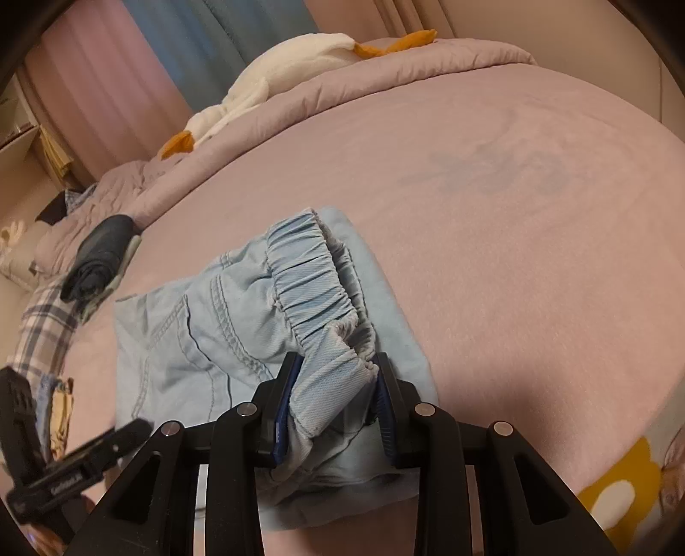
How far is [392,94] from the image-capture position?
0.411m

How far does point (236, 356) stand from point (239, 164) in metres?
0.494

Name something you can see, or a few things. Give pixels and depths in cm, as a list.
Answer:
- pants (192, 342): 14.8 cm
- gathered waistband (316, 278): 12.2 cm

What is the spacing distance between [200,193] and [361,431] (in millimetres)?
568

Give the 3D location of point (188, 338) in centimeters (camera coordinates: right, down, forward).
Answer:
(-9.9, 2.9, 14.9)

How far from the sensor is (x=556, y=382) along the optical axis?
0.279 feet

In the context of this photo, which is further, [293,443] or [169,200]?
[169,200]

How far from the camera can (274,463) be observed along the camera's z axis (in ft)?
0.204

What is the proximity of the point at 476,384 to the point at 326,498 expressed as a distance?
0.088 m

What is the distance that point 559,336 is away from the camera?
0.311 feet

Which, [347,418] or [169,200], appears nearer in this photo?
[347,418]

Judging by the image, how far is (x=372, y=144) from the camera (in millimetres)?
283

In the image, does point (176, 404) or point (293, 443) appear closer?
point (293, 443)

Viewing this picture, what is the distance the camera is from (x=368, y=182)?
23.0cm

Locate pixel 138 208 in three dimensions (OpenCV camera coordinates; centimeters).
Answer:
(-54.0, -22.8, 52.4)

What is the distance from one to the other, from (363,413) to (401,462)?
0.043m

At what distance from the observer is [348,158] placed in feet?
0.923

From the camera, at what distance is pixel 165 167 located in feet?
2.516
